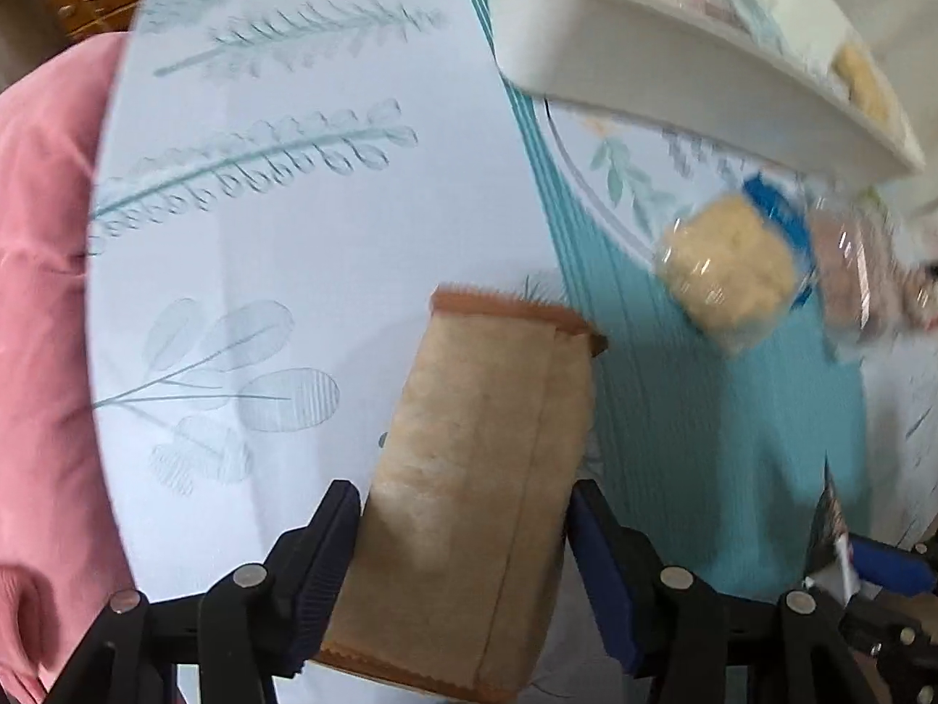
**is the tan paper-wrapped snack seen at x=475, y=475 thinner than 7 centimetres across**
Yes

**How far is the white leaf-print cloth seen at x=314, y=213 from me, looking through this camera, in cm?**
It's 16.1 centimetres away.

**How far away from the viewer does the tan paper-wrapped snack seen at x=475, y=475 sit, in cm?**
It's roughly 11.2 centimetres from the lens.

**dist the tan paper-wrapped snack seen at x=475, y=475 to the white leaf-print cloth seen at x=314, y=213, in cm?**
About 11.9 centimetres apart.

